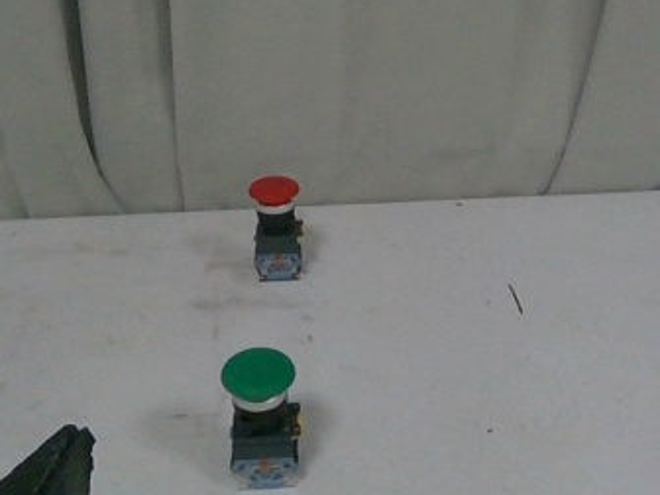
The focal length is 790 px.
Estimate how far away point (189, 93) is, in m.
0.634
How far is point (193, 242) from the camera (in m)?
0.665
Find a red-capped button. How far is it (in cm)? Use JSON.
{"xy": [277, 189], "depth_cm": 58.4}
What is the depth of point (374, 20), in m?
0.606
